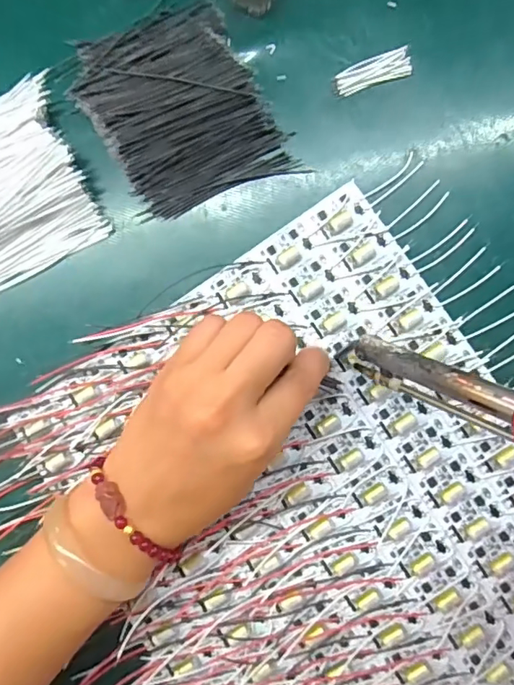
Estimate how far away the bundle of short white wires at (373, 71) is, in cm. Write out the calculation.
Opposite edges: (333, 85), (411, 59)
Real size ≈ 4.7 cm
Apparent size = √((411 − 333)² + (85 − 59)²) = 82 px
Focal length ≈ 520 px
Depth = focal length × real size / apparent size = 520 × 4.7 / 82 = 29.8 cm
